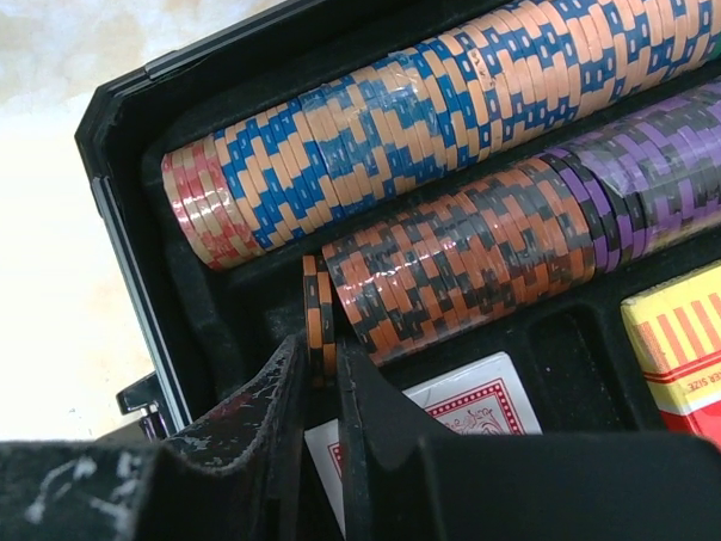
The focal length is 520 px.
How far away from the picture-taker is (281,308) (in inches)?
6.51

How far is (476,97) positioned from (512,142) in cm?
2.0

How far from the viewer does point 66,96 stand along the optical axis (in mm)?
198

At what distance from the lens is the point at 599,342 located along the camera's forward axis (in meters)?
0.157

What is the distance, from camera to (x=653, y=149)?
0.446 feet

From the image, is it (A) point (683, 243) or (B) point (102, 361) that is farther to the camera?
(B) point (102, 361)

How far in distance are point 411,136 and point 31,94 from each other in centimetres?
16.0

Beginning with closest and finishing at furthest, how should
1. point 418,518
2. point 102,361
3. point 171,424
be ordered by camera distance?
point 418,518
point 171,424
point 102,361

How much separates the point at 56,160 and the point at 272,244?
0.108 m

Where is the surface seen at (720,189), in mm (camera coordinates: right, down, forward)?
(92, -21, 136)

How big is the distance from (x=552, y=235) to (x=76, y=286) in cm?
16.6

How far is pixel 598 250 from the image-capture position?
137 millimetres

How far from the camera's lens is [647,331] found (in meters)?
0.147

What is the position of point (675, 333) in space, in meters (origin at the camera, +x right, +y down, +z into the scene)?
(0.088, 0.018, 0.147)

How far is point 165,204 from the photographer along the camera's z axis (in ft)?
0.486

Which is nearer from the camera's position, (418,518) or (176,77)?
(418,518)

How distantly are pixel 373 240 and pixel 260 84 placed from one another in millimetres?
60

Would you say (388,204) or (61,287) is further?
(61,287)

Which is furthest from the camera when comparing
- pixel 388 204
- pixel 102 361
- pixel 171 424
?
pixel 102 361

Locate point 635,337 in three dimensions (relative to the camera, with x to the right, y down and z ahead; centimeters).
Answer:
(7.9, 1.9, 15.1)

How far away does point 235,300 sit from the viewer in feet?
0.514

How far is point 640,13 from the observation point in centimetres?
13.9

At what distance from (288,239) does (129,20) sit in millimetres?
122
